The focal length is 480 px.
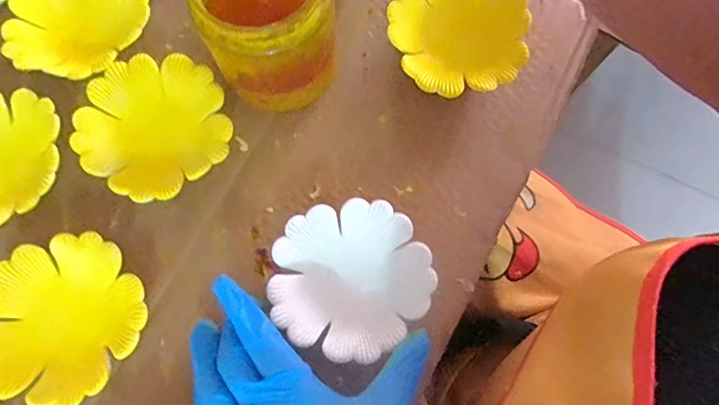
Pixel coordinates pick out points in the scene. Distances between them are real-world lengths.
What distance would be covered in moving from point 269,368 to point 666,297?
19.8 cm

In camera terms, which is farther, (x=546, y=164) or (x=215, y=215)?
(x=546, y=164)

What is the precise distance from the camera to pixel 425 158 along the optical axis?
0.34 m

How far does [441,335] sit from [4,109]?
336mm

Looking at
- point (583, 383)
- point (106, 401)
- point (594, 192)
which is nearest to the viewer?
point (583, 383)

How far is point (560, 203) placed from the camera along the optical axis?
1.430 ft

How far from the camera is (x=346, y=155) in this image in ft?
1.11

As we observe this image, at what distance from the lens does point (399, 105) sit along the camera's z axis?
1.135ft

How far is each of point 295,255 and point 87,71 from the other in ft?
0.62

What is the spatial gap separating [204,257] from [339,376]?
121mm

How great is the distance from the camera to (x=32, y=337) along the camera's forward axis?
299 mm

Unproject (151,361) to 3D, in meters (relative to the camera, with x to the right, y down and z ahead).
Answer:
(-0.135, 0.103, 0.308)

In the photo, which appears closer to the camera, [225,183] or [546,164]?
[225,183]

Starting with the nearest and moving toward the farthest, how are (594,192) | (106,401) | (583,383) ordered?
(583,383), (106,401), (594,192)

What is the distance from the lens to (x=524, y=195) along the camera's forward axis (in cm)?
42.2

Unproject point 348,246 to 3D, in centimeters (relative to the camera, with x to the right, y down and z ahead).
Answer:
(-0.7, 2.9, 30.6)

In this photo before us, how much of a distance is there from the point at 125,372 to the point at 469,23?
33.3cm

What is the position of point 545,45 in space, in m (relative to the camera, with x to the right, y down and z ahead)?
(0.139, -0.118, 0.358)

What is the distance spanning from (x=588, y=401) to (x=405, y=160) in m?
0.19

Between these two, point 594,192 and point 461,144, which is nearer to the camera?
point 461,144

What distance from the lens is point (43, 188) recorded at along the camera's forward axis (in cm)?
31.0

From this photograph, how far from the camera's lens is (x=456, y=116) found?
13.55 inches

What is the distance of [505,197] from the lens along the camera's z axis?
1.093ft
